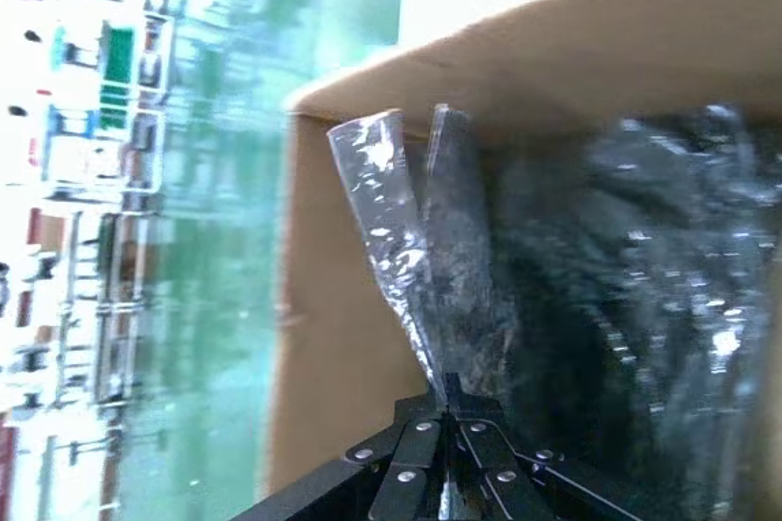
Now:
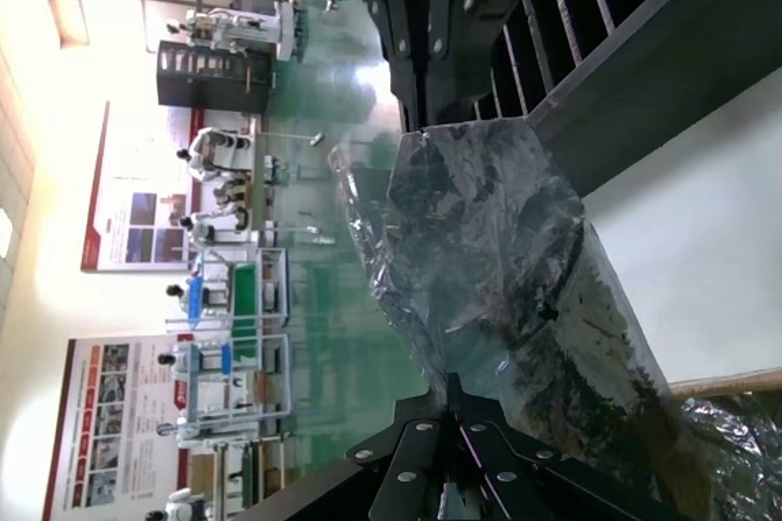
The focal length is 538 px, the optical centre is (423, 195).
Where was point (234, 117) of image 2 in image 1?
out of view
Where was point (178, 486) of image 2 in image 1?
[25, 242]
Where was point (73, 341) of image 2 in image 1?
out of view
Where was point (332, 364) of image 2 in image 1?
[206, 151]
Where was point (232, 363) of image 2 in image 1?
[97, 131]
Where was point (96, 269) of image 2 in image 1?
out of view
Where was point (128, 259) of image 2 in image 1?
out of view
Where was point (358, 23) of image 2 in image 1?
out of view
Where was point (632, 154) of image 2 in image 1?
out of view
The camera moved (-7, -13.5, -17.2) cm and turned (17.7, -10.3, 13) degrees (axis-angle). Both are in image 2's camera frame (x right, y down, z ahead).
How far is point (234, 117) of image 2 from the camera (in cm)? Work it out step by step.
Match in image 1: out of view, so can't triangulate
Depth: about 789.9 cm
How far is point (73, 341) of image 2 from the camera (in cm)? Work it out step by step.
Match in image 1: out of view, so can't triangulate
Depth: about 639.4 cm
